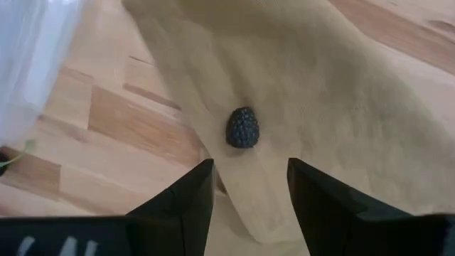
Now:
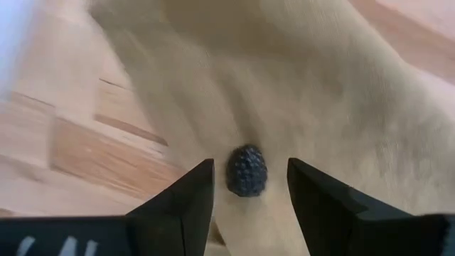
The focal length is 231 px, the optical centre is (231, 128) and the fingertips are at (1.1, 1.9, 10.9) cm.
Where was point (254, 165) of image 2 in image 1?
[247, 123]
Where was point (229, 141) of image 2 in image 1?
[228, 103]
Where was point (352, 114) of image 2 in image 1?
[328, 84]
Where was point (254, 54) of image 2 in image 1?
[247, 35]
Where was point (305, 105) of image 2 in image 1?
[289, 75]
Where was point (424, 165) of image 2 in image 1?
[389, 126]
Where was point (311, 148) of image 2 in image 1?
[295, 111]
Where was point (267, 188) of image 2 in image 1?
[259, 142]
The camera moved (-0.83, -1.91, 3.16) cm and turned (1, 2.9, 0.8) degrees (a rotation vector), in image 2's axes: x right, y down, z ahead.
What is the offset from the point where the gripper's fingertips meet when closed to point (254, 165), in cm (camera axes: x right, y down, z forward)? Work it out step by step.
Match in image 1: (247, 123)
Lens distortion: small
With the camera's turn undone = (247, 123) rotated by (-1, -2.9, -0.8) degrees = (235, 127)
Disparity in y = 127 - 165 = -38 px
Pixels from centre = 127 - 128 = -1 px
Depth = (focal length * move down - pixels from centre * move ahead) / disparity = (231 * (-1.91) - (-1) * 3.16) / (-38) = (-441.21 - (-3.16)) / (-38) = -438.05 / (-38) = 11.5 cm
Right of the camera = (x - centre x) * depth / focal length = (254 - 231) * 11.5 / 231 = 1.1 cm
Down from the camera = (y - centre y) * depth / focal length = (165 - 128) * 11.5 / 231 = 1.8 cm
Offset = (right, down, depth) - fingertips = (1.1, 1.8, 11.5) - (1.1, 1.9, 10.9) = (0.0, -0.1, 0.6) cm
If I closed now, would that point be between the fingertips? maybe
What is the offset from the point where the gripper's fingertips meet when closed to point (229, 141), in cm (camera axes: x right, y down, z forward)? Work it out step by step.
Match in image 1: (228, 103)
Lens distortion: small
With the camera's turn undone = (228, 103) rotated by (-1, -2.9, -0.8) degrees = (216, 107)
Disparity in y = 107 - 141 = -34 px
Pixels from centre = 107 - 128 = -21 px
Depth = (focal length * move down - pixels from centre * move ahead) / disparity = (231 * (-1.91) - (-21) * 3.16) / (-34) = (-441.21 - (-66.36)) / (-34) = -374.85 / (-34) = 11.0 cm
Right of the camera = (x - centre x) * depth / focal length = (229 - 231) * 11.0 / 231 = -0.1 cm
Down from the camera = (y - centre y) * depth / focal length = (141 - 128) * 11.0 / 231 = 0.6 cm
Offset = (right, down, depth) - fingertips = (-0.1, 0.6, 11.0) - (1.1, 1.9, 10.9) = (-1.2, -1.3, 0.1) cm
If I closed now, would that point be between the fingertips? maybe
